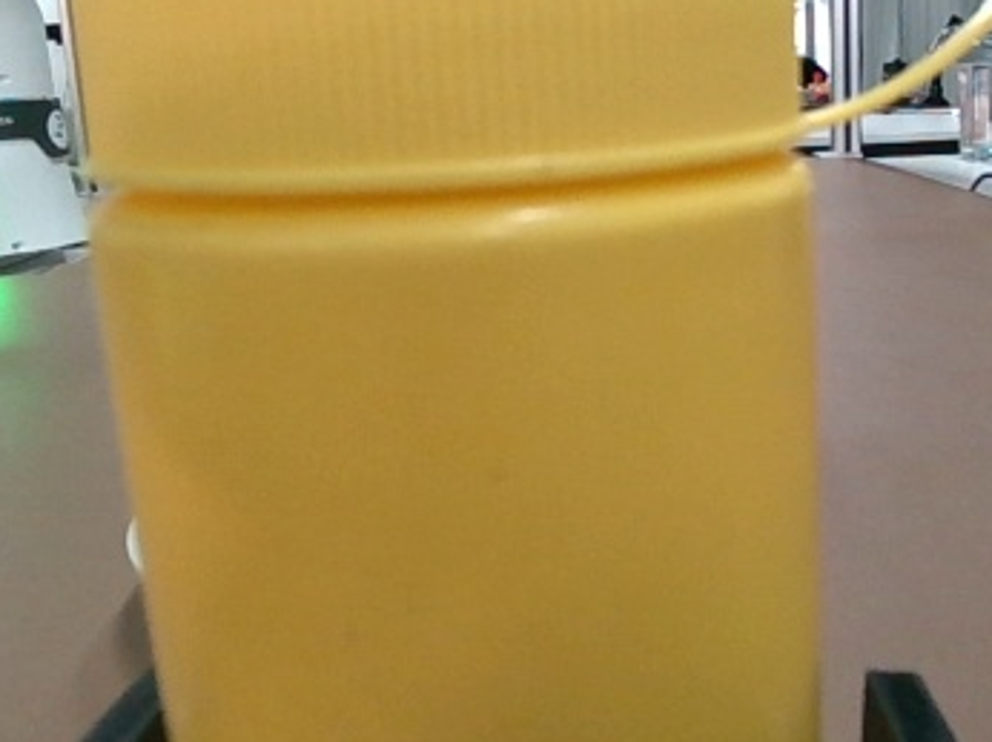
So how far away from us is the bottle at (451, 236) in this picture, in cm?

7.8 centimetres

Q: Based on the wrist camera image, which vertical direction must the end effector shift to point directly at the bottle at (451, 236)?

Up

